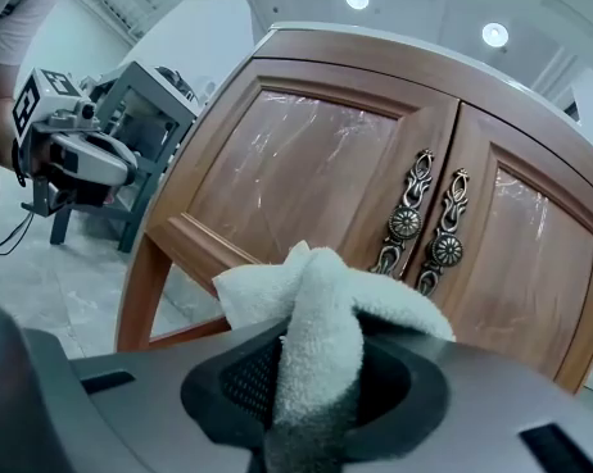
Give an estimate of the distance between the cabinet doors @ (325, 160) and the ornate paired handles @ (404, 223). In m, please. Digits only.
0.096

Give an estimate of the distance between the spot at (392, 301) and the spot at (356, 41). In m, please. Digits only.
0.309

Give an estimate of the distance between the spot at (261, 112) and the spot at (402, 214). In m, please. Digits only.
0.203

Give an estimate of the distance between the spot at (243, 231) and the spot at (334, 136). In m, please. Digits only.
0.135

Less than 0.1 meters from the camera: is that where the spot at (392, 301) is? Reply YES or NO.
YES.

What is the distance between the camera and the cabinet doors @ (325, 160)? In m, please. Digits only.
0.178

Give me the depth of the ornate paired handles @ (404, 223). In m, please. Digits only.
0.133

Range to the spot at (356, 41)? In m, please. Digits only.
0.178

